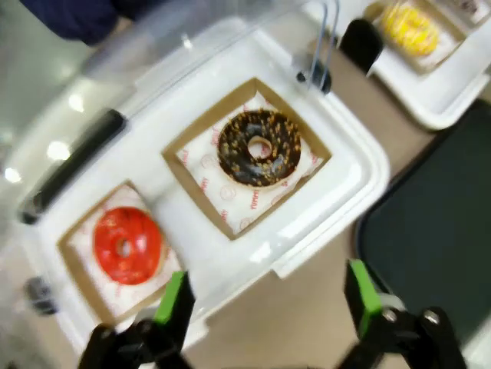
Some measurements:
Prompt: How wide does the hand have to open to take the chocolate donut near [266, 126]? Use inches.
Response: 3.5 inches

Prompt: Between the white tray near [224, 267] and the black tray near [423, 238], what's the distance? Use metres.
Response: 0.251 metres

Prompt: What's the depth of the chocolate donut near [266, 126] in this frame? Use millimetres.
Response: 300 millimetres

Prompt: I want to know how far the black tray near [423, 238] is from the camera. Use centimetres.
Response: 29.7 centimetres

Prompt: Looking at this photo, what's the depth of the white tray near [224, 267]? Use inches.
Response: 12.2 inches

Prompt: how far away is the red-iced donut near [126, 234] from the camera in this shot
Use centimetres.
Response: 28.7 centimetres

